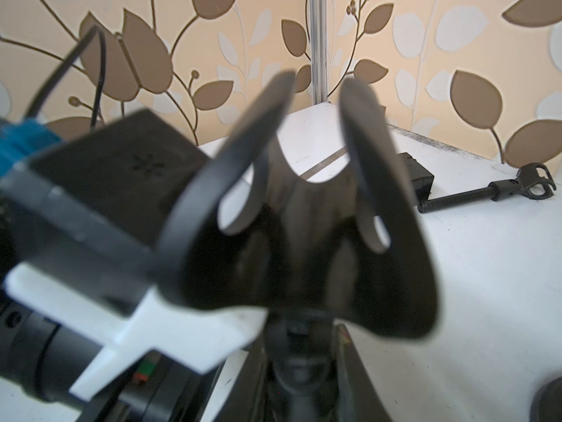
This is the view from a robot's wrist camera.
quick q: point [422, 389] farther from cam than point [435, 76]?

No.

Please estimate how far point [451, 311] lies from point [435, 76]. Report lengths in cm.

Around 42.3cm.

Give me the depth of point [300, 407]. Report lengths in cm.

Around 6.3cm.

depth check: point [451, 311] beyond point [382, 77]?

No.

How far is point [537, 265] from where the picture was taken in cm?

Around 24.6cm.

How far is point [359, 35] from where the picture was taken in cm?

Around 54.6cm.

